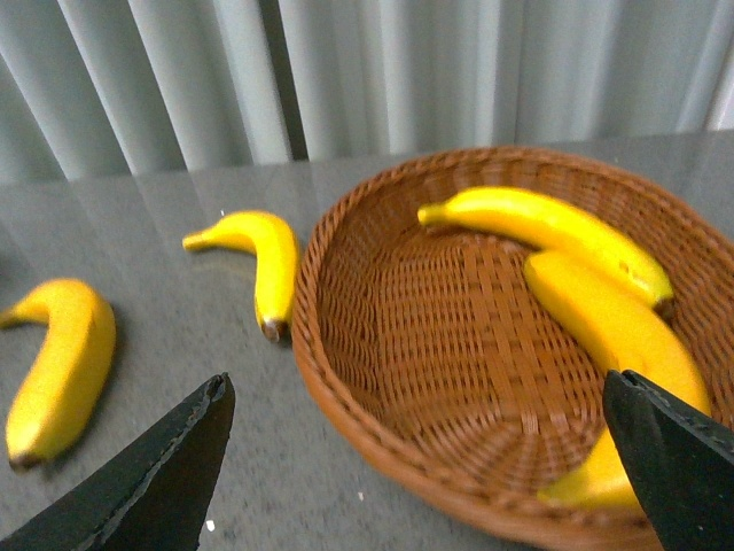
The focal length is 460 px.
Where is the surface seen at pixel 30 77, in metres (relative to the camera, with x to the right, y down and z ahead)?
(-0.436, -0.264, 0.586)

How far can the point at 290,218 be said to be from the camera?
0.49m

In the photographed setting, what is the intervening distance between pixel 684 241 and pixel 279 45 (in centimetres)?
48.9

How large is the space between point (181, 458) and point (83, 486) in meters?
0.01

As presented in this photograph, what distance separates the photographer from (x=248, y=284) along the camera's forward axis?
0.40 m

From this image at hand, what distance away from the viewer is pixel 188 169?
0.65m

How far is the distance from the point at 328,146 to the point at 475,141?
0.20 meters

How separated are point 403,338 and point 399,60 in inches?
15.61

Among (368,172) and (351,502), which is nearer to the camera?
(351,502)

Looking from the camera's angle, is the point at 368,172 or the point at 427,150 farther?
the point at 427,150

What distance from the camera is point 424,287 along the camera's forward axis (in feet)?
1.13

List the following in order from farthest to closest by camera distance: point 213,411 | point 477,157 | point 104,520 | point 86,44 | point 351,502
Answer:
point 86,44 → point 477,157 → point 351,502 → point 213,411 → point 104,520

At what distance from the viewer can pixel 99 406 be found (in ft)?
0.99

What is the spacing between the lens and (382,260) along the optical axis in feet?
1.24

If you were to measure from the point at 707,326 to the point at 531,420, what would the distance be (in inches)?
4.57

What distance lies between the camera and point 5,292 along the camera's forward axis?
428 millimetres

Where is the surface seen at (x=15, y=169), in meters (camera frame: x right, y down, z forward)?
(-0.517, -0.164, 0.664)

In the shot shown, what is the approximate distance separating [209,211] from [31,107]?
0.32 meters

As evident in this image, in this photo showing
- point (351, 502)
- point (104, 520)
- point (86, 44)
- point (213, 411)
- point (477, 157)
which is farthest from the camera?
point (86, 44)

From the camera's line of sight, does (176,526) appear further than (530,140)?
No

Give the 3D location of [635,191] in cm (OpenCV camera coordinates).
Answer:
(19.7, -6.6, 33.3)

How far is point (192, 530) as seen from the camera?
0.08 m

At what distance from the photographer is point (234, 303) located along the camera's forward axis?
14.86 inches
